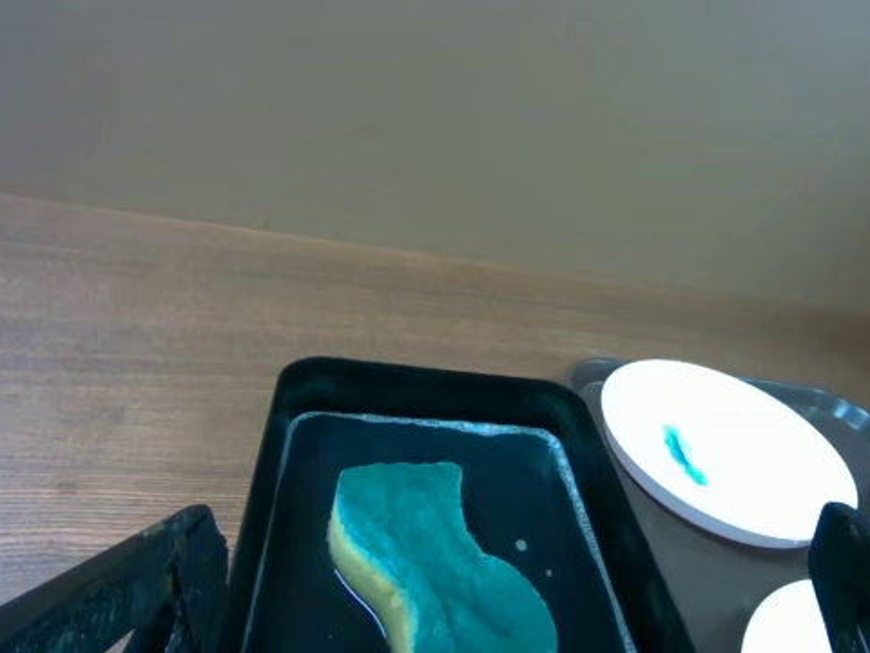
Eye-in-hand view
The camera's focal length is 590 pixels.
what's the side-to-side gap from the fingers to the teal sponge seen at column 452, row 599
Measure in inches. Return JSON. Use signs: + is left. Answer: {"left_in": 1.1}
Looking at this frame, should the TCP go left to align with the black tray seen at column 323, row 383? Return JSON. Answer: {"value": true}
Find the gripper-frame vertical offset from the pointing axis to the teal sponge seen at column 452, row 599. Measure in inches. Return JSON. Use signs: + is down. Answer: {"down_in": 5.3}
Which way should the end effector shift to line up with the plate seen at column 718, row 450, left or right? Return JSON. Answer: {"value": "right"}
